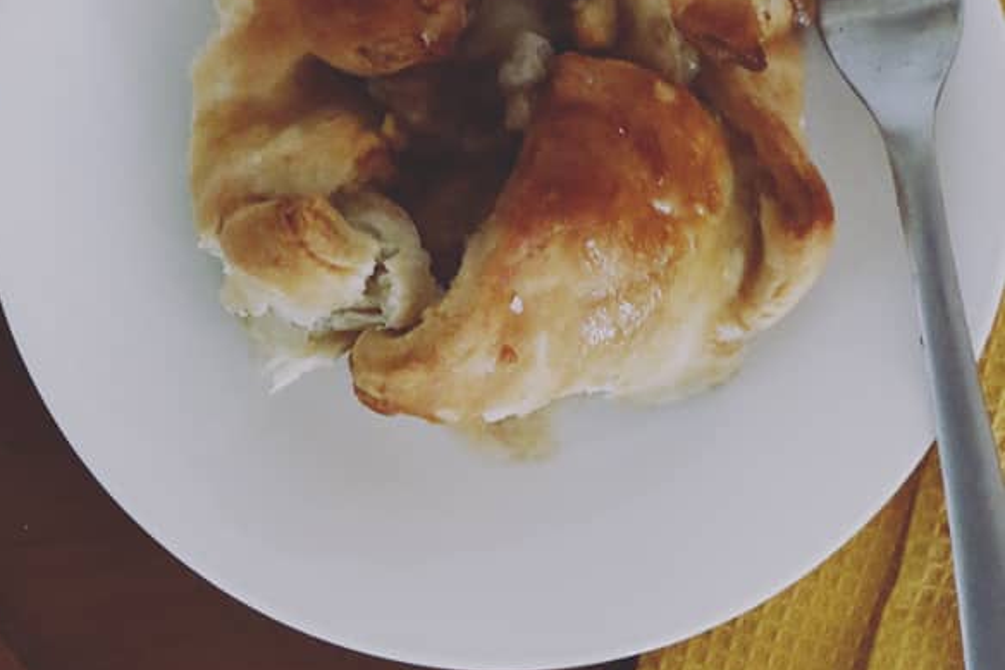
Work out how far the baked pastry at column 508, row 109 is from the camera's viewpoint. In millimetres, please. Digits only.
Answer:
394
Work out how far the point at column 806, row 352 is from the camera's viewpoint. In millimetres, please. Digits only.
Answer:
405
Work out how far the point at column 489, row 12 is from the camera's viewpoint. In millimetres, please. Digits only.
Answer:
403
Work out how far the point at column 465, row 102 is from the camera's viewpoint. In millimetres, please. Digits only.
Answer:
403
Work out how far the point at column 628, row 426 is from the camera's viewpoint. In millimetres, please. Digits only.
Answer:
408
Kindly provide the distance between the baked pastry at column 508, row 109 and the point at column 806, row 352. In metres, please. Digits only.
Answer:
0.063
